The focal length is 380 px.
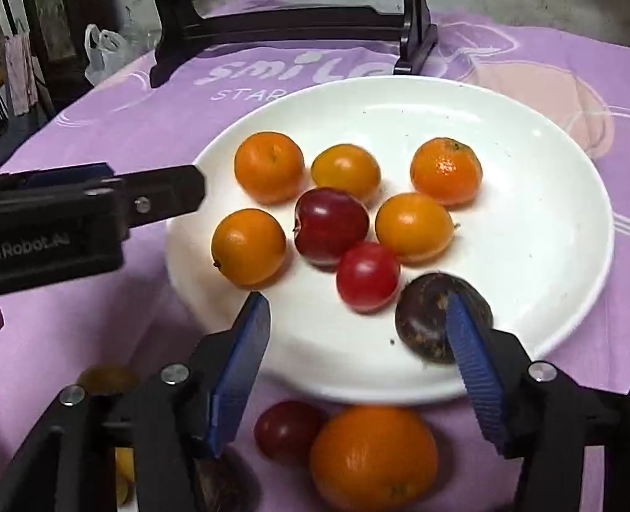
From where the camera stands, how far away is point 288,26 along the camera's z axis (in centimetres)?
39.2

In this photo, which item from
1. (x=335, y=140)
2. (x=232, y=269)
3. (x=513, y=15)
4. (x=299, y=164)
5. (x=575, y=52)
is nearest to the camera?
(x=232, y=269)

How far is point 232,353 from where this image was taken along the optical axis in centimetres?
9.3

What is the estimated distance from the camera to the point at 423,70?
1.115 ft

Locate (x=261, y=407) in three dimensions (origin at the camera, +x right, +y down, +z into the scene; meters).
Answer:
(-0.026, 0.070, 0.166)

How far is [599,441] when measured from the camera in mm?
61

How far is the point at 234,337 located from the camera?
99 mm

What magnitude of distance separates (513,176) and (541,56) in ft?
0.676

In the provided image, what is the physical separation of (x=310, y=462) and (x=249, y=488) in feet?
0.140

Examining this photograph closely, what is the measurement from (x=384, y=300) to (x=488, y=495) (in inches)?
3.93

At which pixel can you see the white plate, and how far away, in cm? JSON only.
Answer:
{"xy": [552, 194], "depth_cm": 19.6}

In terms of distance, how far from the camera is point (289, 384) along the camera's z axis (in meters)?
0.137

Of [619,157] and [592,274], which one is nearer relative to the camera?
[592,274]

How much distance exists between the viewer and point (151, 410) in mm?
71

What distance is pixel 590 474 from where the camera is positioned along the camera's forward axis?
110 mm

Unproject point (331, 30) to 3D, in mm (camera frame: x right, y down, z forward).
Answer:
(13, -249, 369)

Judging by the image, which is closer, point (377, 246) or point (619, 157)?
point (377, 246)

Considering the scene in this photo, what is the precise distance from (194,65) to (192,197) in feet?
1.384
